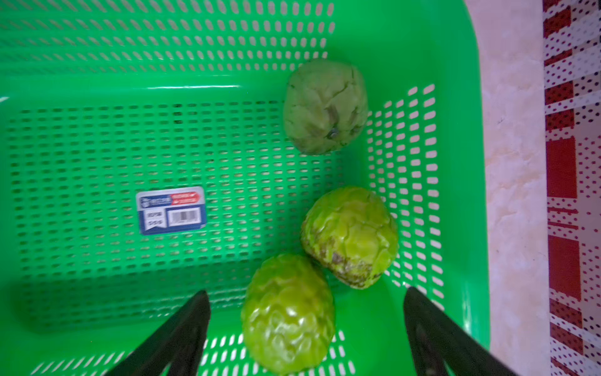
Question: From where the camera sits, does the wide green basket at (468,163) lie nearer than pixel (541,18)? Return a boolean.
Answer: True

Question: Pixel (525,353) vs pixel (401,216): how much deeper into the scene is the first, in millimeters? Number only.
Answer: 77

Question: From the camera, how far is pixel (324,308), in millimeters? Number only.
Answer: 138

